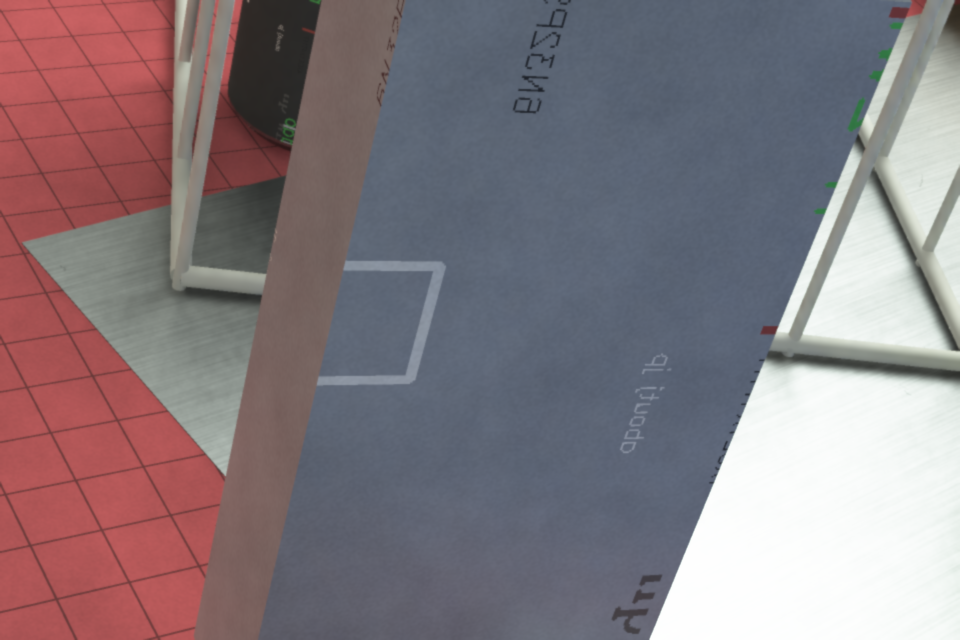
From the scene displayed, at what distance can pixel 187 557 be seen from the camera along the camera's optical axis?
42.3 centimetres

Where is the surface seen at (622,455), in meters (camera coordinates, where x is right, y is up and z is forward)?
(0.026, -0.024, 0.349)

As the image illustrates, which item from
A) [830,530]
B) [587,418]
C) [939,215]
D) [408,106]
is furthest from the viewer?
[939,215]

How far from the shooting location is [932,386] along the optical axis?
0.54 m

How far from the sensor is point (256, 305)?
49.6 cm

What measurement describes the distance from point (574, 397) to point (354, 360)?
1.66 inches

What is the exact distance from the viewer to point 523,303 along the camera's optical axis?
0.32 meters

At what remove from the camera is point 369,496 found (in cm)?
33.7

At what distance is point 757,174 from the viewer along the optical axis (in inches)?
12.34

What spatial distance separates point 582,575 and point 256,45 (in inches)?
8.91

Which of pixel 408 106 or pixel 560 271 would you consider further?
pixel 560 271

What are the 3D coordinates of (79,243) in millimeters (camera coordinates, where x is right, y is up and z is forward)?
(-103, 20, 500)

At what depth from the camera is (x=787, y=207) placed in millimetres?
320

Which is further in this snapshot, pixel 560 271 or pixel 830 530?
pixel 830 530

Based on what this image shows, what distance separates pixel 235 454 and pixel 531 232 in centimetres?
9.1

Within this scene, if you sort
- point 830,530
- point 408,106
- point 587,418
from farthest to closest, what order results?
1. point 830,530
2. point 587,418
3. point 408,106

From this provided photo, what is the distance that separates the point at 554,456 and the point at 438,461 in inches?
0.85

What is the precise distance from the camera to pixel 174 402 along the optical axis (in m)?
0.46

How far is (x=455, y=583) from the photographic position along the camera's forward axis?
359 mm

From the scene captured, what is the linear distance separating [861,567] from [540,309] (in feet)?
0.60

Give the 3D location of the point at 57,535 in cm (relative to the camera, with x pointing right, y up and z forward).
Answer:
(-9.1, -4.7, 42.0)
